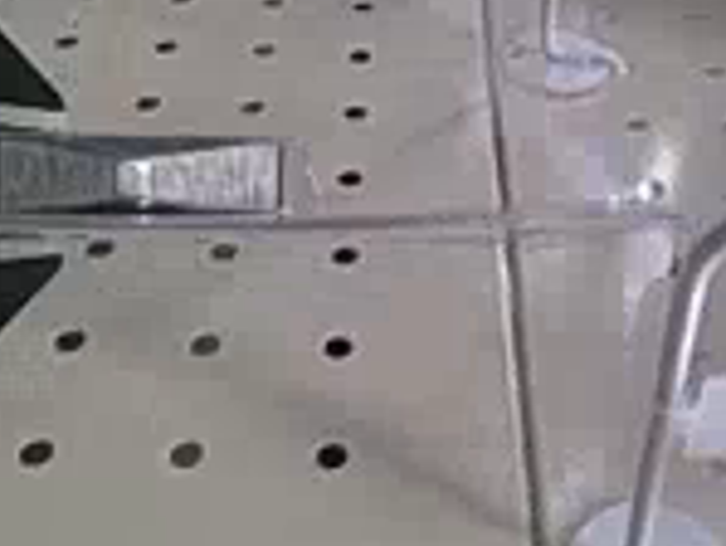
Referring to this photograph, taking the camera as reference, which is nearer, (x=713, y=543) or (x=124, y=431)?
(x=713, y=543)

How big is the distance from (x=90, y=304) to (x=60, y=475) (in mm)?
45

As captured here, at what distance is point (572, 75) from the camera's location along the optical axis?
0.312 m

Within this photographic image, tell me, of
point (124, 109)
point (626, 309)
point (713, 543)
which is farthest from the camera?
point (124, 109)

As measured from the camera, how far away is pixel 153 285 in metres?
0.253

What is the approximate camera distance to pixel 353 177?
0.926ft

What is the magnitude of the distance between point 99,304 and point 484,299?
0.088 m

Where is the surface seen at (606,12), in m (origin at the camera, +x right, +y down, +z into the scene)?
(0.082, -0.087, 0.341)

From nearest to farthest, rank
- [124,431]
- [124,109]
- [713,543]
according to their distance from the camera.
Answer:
[713,543]
[124,431]
[124,109]

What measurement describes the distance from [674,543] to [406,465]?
2.16 inches

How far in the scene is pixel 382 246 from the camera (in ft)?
0.858

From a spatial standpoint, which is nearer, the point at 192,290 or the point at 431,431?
the point at 431,431

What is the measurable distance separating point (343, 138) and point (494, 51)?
0.065m

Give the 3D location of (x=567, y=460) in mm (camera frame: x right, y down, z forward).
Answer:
(43, 39, 218)

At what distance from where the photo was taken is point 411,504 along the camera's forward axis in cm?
21.2

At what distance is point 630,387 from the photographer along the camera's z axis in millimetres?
231

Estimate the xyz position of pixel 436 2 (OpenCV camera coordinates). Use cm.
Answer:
(2.5, -9.0, 34.4)

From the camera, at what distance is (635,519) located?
180 mm

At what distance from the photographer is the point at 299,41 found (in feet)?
1.064

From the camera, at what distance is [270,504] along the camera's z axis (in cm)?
21.2

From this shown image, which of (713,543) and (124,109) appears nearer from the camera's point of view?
(713,543)

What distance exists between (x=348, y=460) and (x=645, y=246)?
0.097 meters

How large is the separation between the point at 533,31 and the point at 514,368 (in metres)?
0.138
